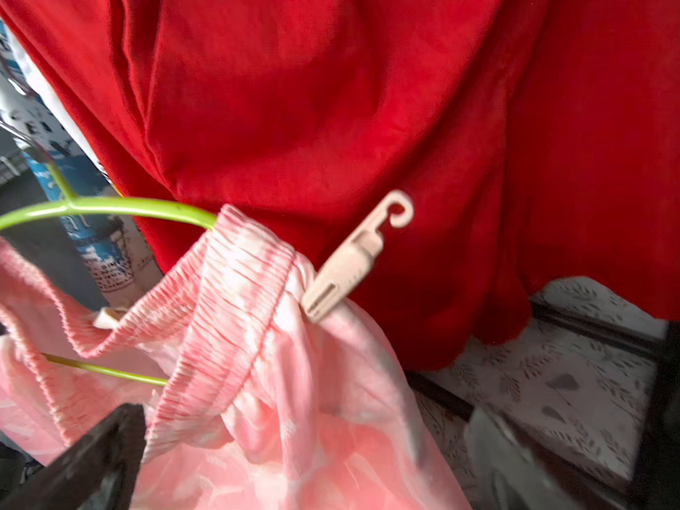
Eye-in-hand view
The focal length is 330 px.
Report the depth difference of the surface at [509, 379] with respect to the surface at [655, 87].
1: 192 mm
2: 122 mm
1

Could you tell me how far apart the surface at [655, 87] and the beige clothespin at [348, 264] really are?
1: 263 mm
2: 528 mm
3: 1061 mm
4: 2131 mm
1

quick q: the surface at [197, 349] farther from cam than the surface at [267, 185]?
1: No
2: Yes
1

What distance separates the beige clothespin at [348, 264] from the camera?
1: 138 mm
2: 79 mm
1

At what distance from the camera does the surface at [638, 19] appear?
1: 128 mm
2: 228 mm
2

